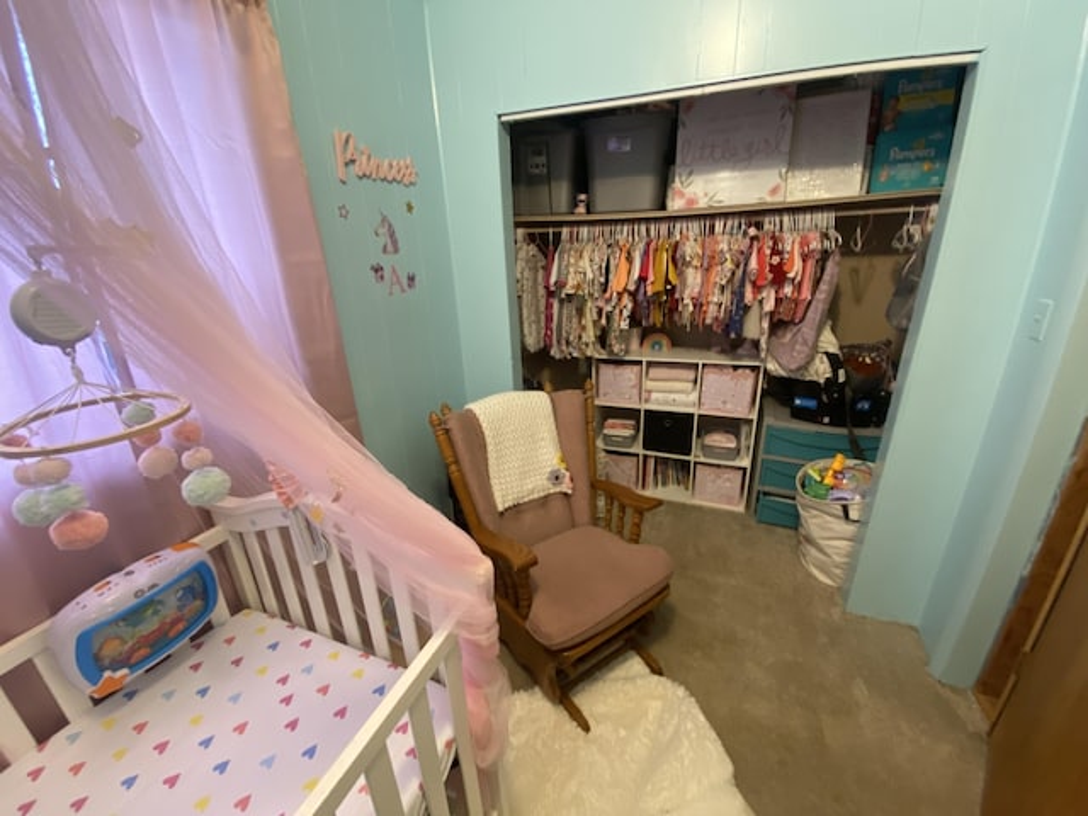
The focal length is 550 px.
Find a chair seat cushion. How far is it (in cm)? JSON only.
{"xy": [590, 583], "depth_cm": 169.8}
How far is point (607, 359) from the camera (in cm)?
265.9
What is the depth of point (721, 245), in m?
2.247
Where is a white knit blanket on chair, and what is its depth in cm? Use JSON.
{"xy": [521, 446], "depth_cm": 191.9}
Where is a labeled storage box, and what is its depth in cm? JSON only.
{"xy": [733, 148], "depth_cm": 217.9}
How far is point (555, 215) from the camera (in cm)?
243.6
